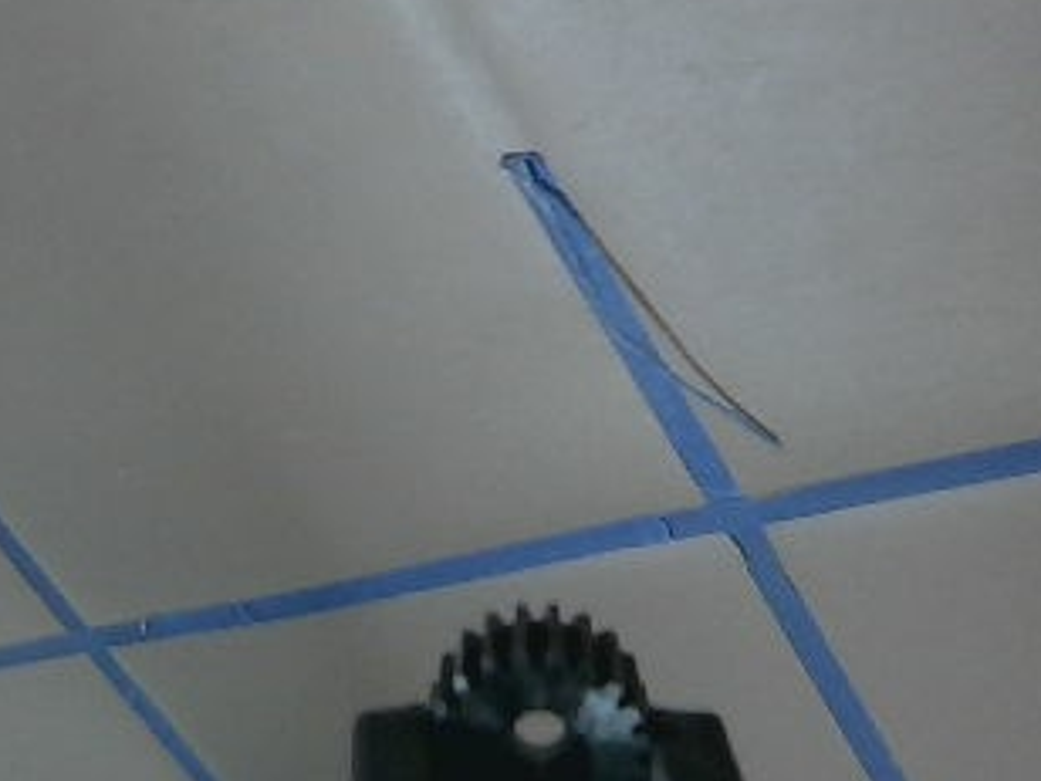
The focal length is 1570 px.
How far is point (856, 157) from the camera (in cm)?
33.9
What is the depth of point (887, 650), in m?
0.419
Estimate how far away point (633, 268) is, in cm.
37.4
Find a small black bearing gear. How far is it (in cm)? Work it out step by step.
Pixel: (539, 701)
Edges: (441, 728), (643, 728)
Span in the image = 643 - 441 = 202 px
Actual span ≈ 1.9 cm
Distance from the camera = focal length * actual span / span in the image = 1570 * 1.9 / 202 = 14.8 cm
